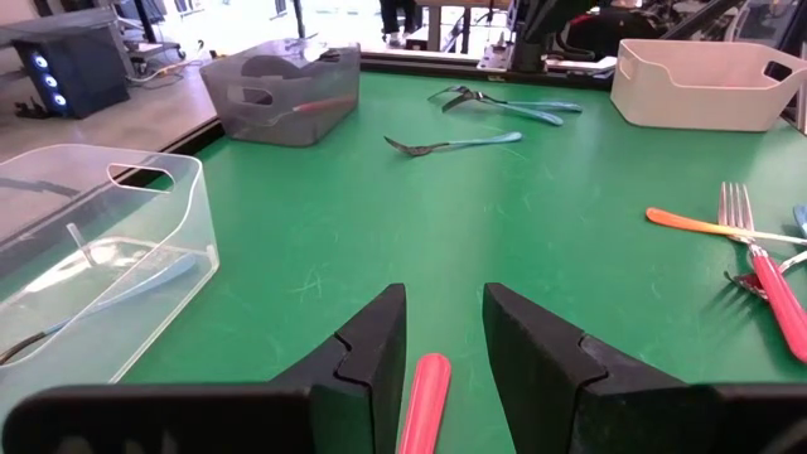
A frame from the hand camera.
### Under the convention that brightness falls off with distance from the lens in a depth image, which object shows up more brightly, the blue-handled fork at (457, 143) or the red-handled fork at (425, 401)?
(A) the blue-handled fork (B) the red-handled fork
B

### Would the dark tub at (280, 91) sit on the right once the photo is rotated through 180 degrees?
(A) no (B) yes
B

### To turn away from the orange-handled fork at (706, 226), should the wrist camera pan right or left?
(A) left (B) right
A

### If I nudge the orange-handled fork at (706, 226) closer to the red-handled fork at (425, 401), which way does it travel in the photo, right or left?
(A) left (B) right
A

